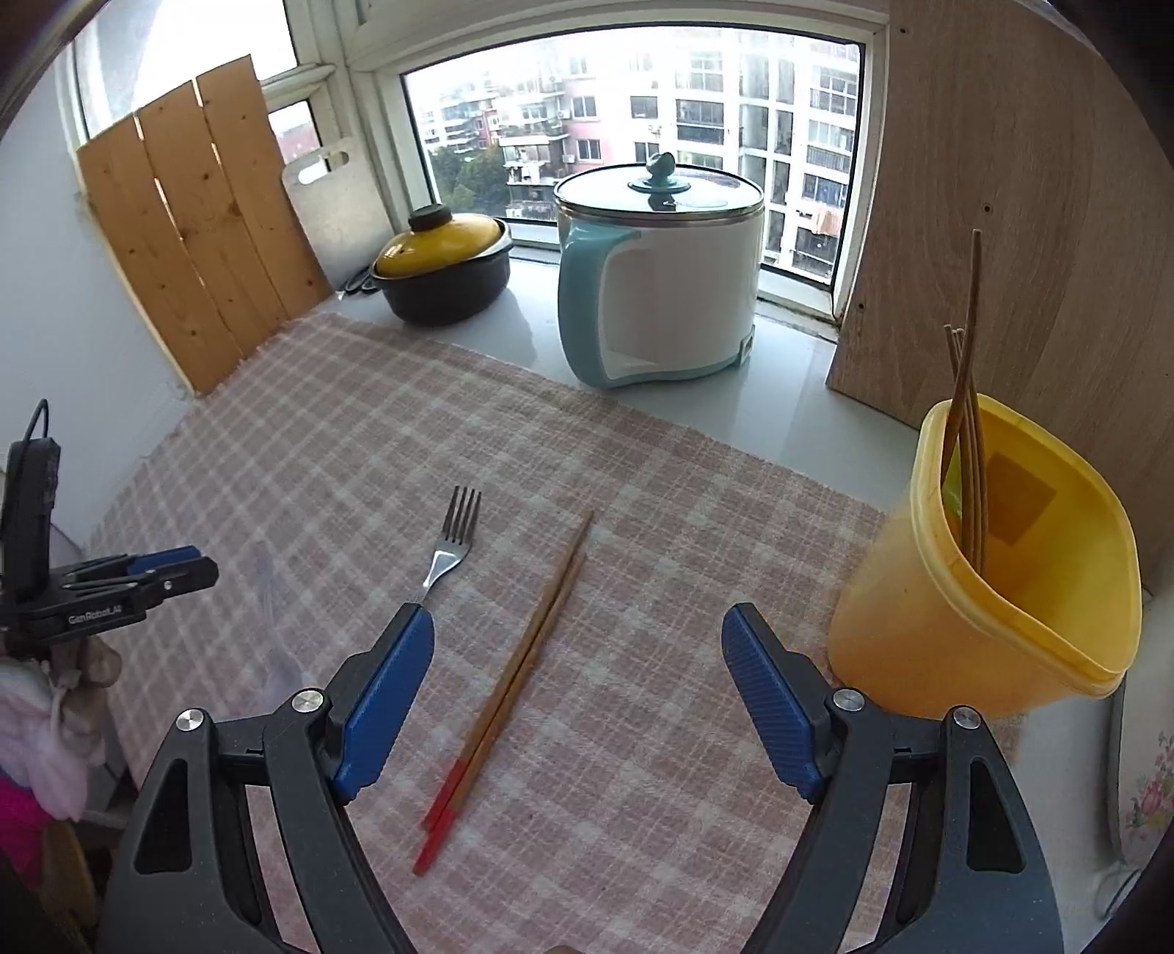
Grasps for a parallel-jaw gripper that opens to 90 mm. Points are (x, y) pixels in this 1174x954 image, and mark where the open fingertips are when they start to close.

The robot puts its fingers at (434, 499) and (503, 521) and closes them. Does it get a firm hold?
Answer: Yes

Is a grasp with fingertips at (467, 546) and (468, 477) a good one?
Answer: No

